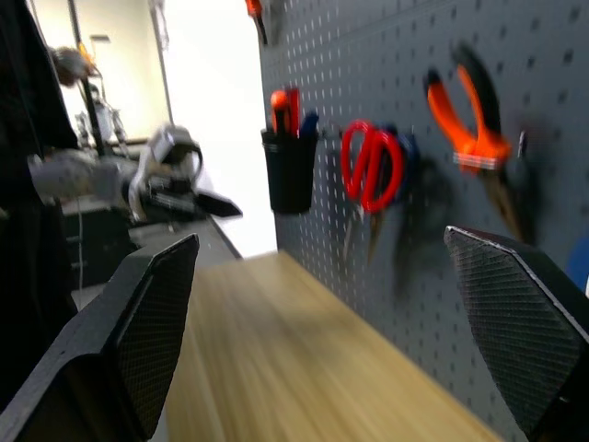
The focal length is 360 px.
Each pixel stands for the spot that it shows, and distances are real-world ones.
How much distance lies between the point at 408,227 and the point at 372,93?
15.7 centimetres

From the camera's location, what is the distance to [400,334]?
454 mm

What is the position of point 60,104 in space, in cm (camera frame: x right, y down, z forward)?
(-47.1, -23.5, 72.7)

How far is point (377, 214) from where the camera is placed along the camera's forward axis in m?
0.388

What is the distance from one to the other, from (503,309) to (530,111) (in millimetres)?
233

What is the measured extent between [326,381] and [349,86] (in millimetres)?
361

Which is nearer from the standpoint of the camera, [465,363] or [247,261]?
[465,363]

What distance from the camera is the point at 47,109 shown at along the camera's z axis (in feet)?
2.339

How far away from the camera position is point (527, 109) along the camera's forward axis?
0.831 ft

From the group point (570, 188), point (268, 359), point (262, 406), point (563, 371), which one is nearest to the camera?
point (563, 371)

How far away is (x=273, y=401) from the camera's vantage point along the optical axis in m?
0.405

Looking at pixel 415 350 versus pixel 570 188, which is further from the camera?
pixel 415 350

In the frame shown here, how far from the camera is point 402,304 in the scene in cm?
43.8

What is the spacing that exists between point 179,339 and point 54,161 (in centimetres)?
46.6

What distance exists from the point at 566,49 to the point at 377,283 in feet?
1.059

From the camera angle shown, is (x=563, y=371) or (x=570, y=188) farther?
(x=570, y=188)

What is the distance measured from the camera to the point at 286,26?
583mm

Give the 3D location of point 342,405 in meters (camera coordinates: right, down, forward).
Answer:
(0.055, 0.201, 0.392)

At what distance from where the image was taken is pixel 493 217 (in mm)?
292

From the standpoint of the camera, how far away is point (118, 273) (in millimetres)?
72

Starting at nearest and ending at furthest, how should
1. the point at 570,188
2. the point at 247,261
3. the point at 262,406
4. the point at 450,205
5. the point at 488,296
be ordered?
1. the point at 488,296
2. the point at 570,188
3. the point at 450,205
4. the point at 262,406
5. the point at 247,261

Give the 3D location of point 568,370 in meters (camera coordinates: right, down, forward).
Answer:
(0.046, 0.025, 0.060)

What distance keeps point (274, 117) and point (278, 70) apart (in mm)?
243
